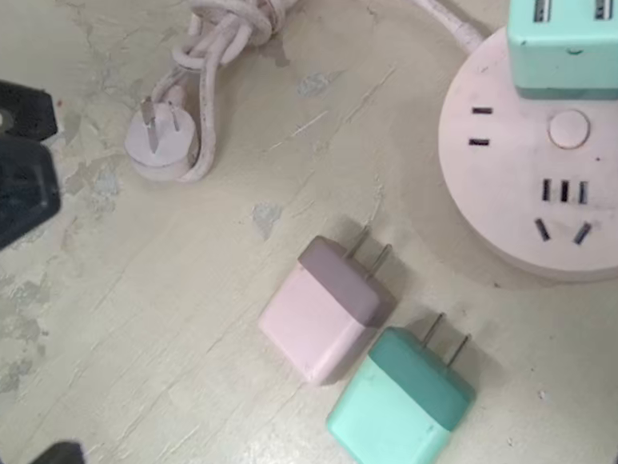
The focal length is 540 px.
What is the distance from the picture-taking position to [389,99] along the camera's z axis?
0.854 ft

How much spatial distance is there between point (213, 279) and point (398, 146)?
0.11 m

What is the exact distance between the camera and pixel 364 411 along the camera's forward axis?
213mm

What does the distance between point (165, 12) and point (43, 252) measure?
15.3cm

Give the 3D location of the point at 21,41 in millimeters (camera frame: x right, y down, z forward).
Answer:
(-199, -126, 382)

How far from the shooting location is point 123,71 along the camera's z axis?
1.104 feet

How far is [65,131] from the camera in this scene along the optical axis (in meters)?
0.35

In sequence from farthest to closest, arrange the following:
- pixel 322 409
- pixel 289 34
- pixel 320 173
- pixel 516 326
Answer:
pixel 289 34 > pixel 320 173 > pixel 322 409 > pixel 516 326

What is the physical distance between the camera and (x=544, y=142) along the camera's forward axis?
0.20 meters

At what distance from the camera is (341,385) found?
0.24m

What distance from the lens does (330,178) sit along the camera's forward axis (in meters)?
0.27

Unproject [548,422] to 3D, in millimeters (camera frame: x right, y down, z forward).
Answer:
(93, 67, 209)

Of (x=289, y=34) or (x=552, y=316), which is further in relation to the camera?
(x=289, y=34)

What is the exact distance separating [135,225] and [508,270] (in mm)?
200

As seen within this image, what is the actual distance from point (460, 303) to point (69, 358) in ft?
0.69

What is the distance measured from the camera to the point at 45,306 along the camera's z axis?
1.066 feet

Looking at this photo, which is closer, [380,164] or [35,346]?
[380,164]

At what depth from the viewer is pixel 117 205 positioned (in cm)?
31.8

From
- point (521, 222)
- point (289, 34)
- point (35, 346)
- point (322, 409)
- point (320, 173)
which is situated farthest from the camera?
point (35, 346)

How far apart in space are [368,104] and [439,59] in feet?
0.13

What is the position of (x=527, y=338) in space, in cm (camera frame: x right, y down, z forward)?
(8.9, 4.0, 21.7)

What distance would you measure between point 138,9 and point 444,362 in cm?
27.3

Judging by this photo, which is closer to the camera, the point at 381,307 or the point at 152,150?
the point at 381,307
